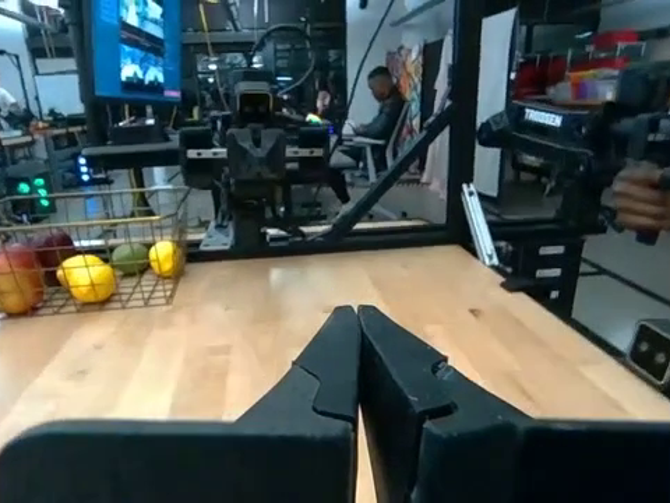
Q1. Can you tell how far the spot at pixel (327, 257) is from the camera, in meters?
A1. Approximately 0.758 m.

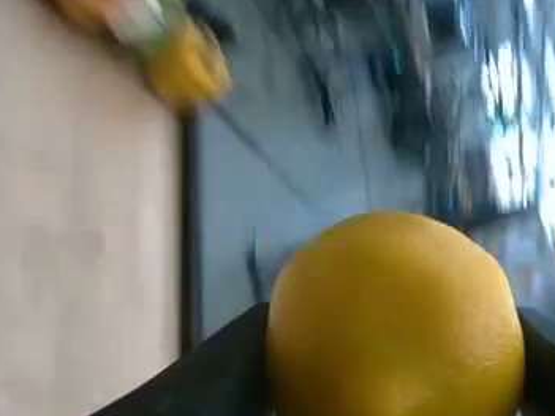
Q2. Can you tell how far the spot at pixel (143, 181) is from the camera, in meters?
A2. Approximately 0.576 m.

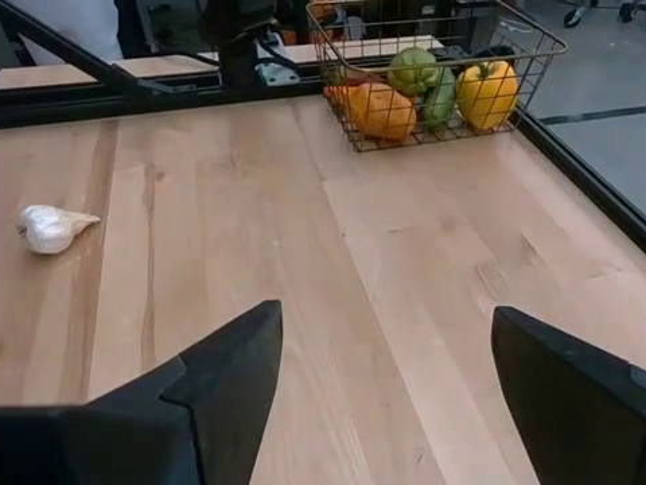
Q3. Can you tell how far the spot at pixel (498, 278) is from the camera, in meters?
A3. Approximately 0.414 m.

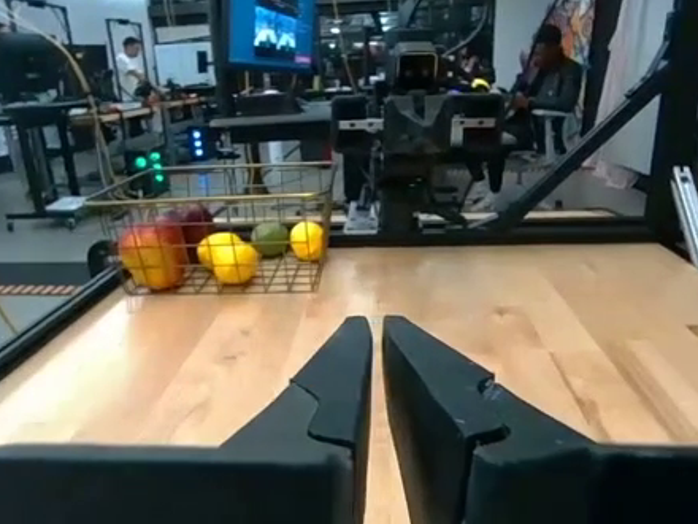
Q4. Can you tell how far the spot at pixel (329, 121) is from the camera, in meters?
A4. Approximately 1.393 m.

